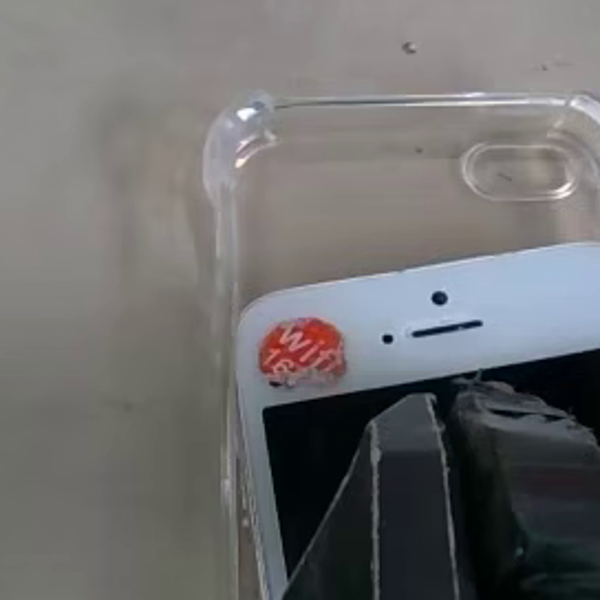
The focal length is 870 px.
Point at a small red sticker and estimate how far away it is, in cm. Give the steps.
Location: (305, 351)
Endpoints: (258, 354), (342, 348)
Size in pixels = √((342 - 258)² + (354 - 348)²) = 84 px
True size ≈ 1.1 cm
Depth = focal length · true size / size in pixels = 870 · 1.1 / 84 = 11.4 cm
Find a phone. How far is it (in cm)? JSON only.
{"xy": [559, 320], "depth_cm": 11.4}
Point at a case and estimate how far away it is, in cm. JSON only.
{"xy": [329, 188], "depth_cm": 12.5}
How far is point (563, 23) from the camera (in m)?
0.140
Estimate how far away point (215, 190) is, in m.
0.125
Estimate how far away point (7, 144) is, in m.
0.127
